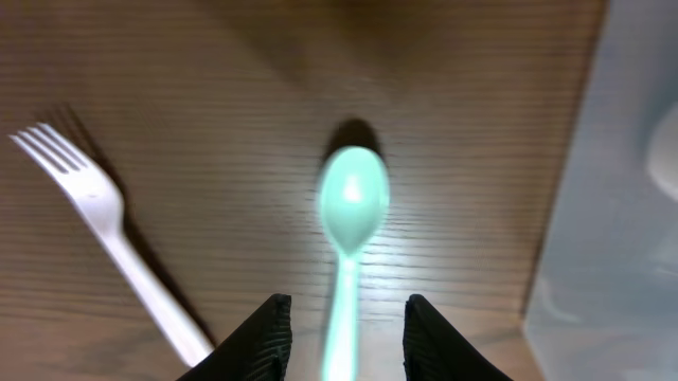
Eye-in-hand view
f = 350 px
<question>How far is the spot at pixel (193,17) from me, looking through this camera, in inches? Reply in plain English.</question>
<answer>From where the picture was taken, the spot at pixel (193,17) is about 5.4 inches away.</answer>
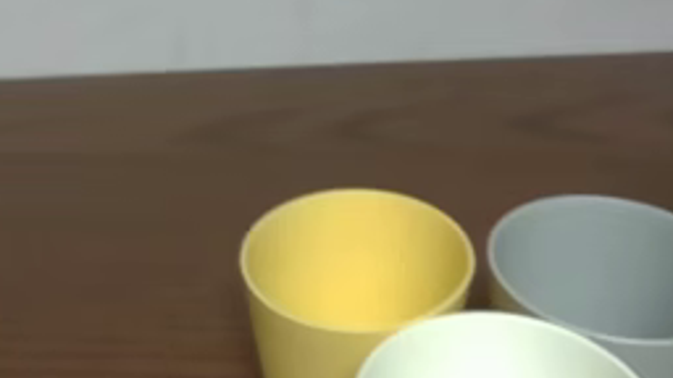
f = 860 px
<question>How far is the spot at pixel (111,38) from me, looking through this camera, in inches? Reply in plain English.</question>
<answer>From where the picture was taken, the spot at pixel (111,38) is about 23.0 inches away.</answer>
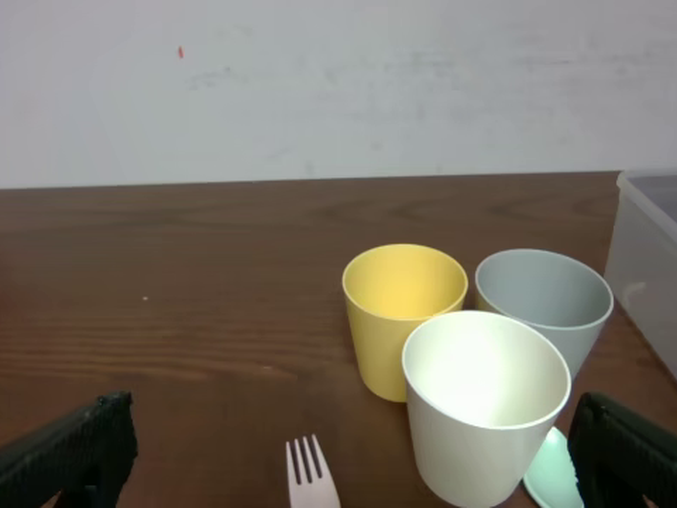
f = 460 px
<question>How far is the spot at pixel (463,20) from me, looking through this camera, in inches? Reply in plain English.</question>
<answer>From where the picture was taken, the spot at pixel (463,20) is about 19.4 inches away.</answer>
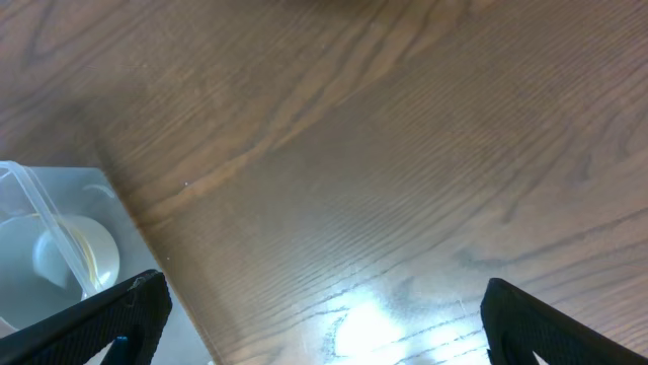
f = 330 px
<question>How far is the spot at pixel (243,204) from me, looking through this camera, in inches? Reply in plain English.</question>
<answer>From where the picture was taken, the spot at pixel (243,204) is about 13.6 inches away.</answer>
